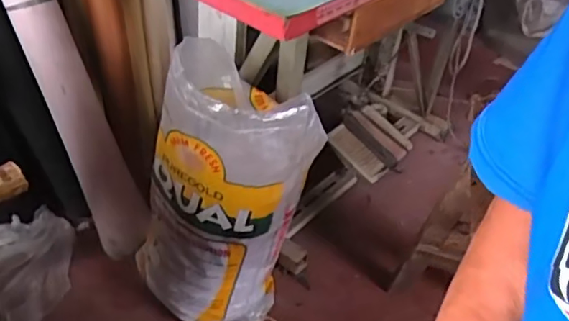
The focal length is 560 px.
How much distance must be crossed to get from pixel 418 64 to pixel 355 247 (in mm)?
857

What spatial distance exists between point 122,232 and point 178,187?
0.465 meters

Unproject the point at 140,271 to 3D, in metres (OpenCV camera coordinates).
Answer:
(-0.357, 0.275, 1.407)

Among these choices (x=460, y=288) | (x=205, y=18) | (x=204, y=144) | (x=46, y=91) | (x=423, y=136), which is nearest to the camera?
(x=460, y=288)

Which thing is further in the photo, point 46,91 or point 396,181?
point 396,181

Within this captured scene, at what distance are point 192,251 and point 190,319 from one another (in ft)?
0.786

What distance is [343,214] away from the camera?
1654mm

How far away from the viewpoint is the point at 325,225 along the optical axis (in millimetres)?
1611

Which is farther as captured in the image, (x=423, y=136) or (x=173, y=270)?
(x=423, y=136)

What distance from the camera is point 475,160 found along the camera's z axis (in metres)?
0.414

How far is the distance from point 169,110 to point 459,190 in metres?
0.627

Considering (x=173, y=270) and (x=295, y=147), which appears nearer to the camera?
(x=295, y=147)

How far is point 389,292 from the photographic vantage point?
1445mm

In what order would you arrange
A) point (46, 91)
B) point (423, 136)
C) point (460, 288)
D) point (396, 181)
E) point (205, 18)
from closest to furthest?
1. point (460, 288)
2. point (205, 18)
3. point (46, 91)
4. point (396, 181)
5. point (423, 136)

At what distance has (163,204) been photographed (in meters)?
1.126

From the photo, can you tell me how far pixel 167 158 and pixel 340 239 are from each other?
698mm

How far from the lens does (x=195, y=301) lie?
1.230 metres

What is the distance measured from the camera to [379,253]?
1561 millimetres

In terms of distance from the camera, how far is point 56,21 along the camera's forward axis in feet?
4.161

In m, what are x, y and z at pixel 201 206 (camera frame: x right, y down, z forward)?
(-0.152, 0.085, 1.036)

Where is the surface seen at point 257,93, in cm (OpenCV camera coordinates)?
(-5.8, -14.4, 120.6)

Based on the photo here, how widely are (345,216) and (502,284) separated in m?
1.268

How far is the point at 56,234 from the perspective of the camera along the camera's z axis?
4.839 feet
